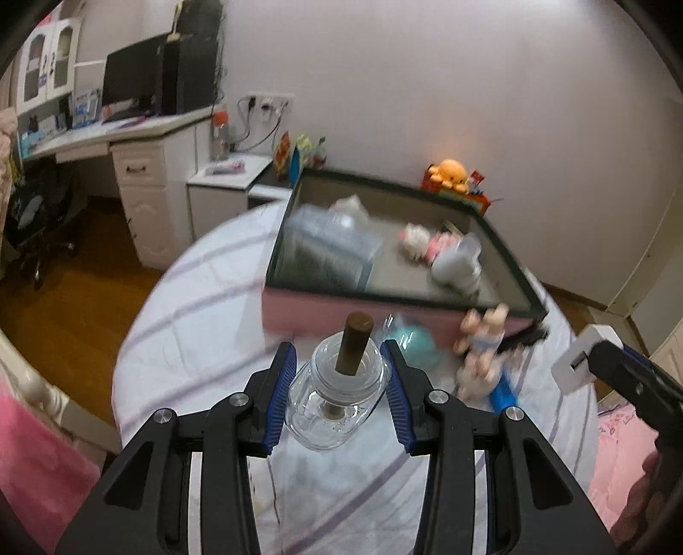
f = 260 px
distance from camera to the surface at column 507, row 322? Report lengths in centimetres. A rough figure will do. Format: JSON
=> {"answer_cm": 21}
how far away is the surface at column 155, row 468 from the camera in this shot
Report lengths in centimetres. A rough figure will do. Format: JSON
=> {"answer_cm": 4}
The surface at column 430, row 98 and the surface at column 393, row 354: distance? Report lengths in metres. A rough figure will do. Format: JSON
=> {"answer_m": 1.35}
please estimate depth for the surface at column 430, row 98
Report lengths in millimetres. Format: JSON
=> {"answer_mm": 996}
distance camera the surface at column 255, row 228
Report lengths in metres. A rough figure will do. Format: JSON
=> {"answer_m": 0.31}
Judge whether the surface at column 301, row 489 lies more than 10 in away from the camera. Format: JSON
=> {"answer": false}
